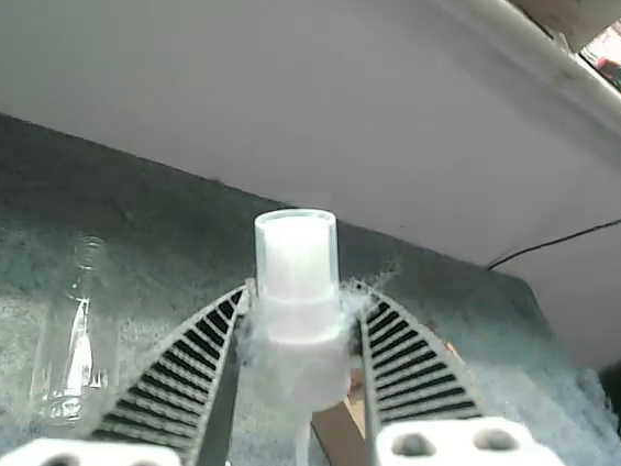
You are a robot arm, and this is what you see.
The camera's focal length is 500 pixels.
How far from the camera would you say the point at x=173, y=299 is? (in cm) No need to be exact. 36
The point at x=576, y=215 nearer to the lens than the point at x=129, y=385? no
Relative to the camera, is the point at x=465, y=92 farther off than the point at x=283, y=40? yes
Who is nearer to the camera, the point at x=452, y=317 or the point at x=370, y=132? point at x=370, y=132
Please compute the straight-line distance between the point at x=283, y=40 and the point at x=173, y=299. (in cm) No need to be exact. 22
